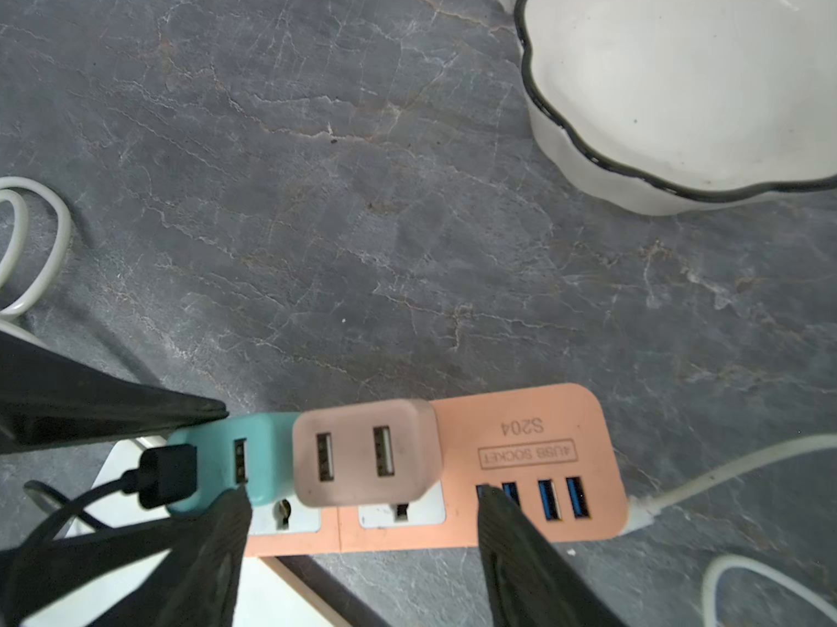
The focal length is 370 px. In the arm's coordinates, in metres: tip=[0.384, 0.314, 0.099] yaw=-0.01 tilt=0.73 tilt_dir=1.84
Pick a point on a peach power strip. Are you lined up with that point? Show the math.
Peach power strip: pixel (525, 440)
Spot straight below the gripper: (372, 498)
Error right in the picture ≈ 0.048 m
Error up in the picture ≈ 0.010 m
Picture right, in the arm's axes = (cos(yaw), sin(yaw)) = (cos(-0.01), sin(-0.01)) = (1.000, -0.010)
Picture up, in the arm's axes = (-sin(yaw), cos(yaw)) = (0.010, 1.000)
Move = error right × picture right + error up × picture up = 0.048 × (1.000, -0.010) + 0.010 × (0.010, 1.000) = (0.048, 0.010) m
New position = tip + move = (0.384, 0.314) + (0.048, 0.010) = (0.432, 0.324) m
Length of the move = √(0.048² + 0.010²) = 0.049 m
Lined up (within 0.02 m)? 0.049 ≥ 0.02, so no
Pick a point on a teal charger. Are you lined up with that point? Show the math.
Teal charger: pixel (243, 446)
Spot straight below the gripper: (372, 498)
Error right in the picture ≈ -0.042 m
Error up in the picture ≈ 0.011 m
Picture right, in the arm's axes = (cos(yaw), sin(yaw)) = (cos(-0.01), sin(-0.01)) = (1.000, -0.010)
Picture up, in the arm's axes = (-sin(yaw), cos(yaw)) = (0.010, 1.000)
Move = error right × picture right + error up × picture up = -0.042 × (1.000, -0.010) + 0.011 × (0.010, 1.000) = (-0.042, 0.011) m
New position = tip + move = (0.384, 0.314) + (-0.042, 0.011) = (0.342, 0.325) m
Length of the move = √((-0.042)² + 0.011²) = 0.043 m
Lined up (within 0.02 m)? 0.043 ≥ 0.02, so no
